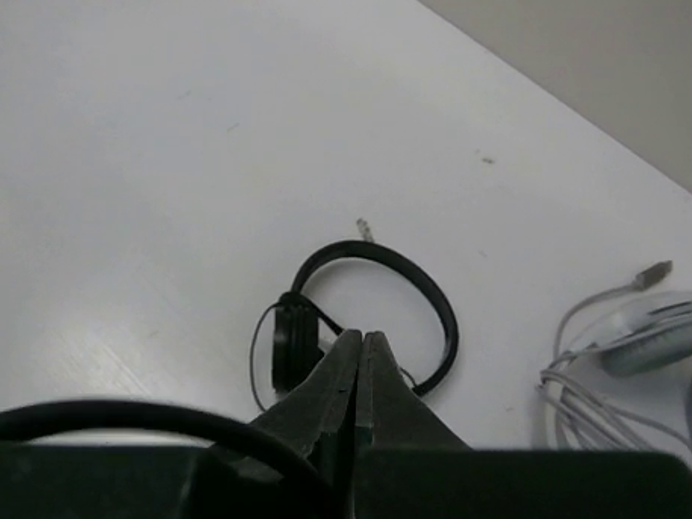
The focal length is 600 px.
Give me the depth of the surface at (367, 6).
Approximately 28.5 inches.
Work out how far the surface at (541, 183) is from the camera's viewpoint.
Approximately 24.2 inches.
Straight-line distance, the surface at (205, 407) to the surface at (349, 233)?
Approximately 7.9 inches.
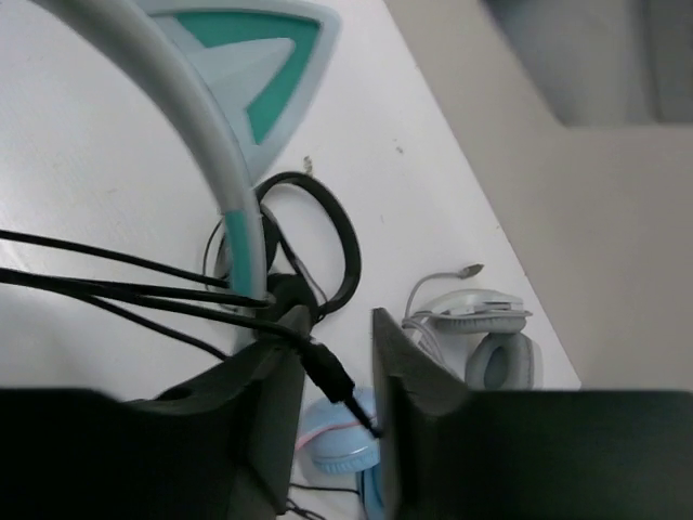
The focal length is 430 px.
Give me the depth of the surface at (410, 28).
Approximately 25.6 inches.
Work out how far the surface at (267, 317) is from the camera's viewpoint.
Approximately 13.9 inches.
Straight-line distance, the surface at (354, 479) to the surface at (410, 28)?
Approximately 24.5 inches.
